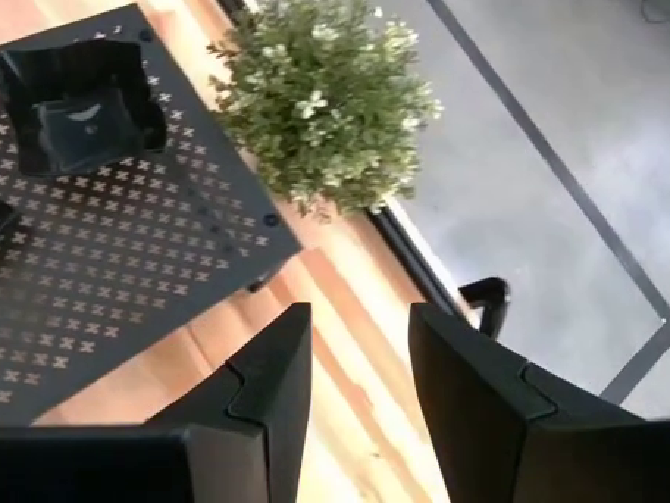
**Which side of the image centre is crowded by the tray at pixel (107,291), left or right?
[a] left [b] right**
[a]

**Is the tray at pixel (107,291) closest to the left or right edge of the photo?
[a] right [b] left**
[b]

